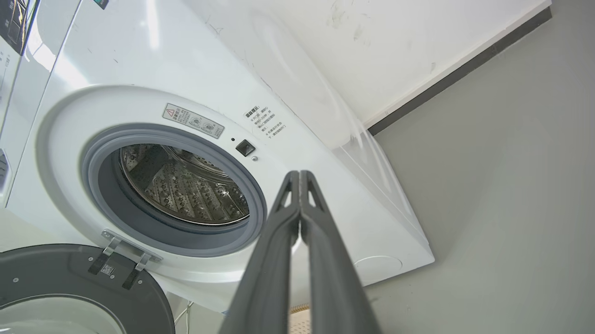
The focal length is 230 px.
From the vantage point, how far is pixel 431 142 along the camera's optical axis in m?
0.738

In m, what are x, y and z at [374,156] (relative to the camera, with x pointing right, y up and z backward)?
(0.226, 0.026, -0.653)

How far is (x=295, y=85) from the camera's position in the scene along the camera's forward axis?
37.5 cm

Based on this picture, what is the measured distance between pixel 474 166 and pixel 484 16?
1.688 ft

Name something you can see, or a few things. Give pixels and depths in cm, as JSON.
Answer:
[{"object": "machine", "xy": [139, 69], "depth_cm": 26.5}]

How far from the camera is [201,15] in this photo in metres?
0.235

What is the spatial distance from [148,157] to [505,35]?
1.193m

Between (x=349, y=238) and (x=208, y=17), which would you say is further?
(x=349, y=238)

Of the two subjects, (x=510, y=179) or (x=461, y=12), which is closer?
(x=510, y=179)

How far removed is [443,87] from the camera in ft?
2.736

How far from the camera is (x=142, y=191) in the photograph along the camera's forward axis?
0.555m

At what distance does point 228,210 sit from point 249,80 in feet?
1.964

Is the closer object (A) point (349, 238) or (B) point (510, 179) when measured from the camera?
(A) point (349, 238)

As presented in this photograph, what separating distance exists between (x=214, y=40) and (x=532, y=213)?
63.8cm

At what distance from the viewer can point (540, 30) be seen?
0.687m

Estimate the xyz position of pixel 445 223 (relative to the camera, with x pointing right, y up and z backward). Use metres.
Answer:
(0.365, -0.142, -0.548)

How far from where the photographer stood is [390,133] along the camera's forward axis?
913 millimetres

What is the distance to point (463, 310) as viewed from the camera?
41.8 centimetres
